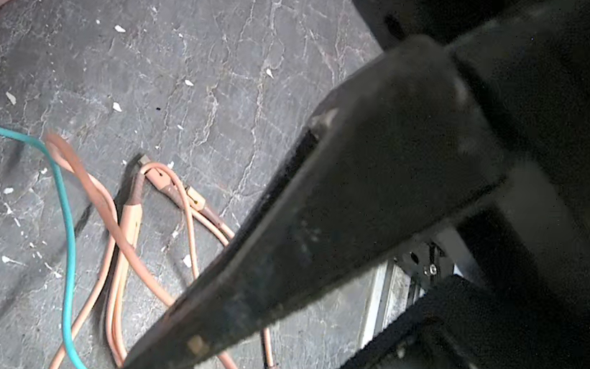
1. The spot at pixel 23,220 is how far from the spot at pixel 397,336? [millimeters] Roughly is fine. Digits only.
194
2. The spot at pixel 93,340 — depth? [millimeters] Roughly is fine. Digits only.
238
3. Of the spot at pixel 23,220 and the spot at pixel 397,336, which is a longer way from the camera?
spot at pixel 23,220
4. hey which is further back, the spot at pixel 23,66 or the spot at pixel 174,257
spot at pixel 174,257
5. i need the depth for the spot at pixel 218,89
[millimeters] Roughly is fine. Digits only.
336
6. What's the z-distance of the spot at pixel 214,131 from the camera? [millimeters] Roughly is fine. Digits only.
326
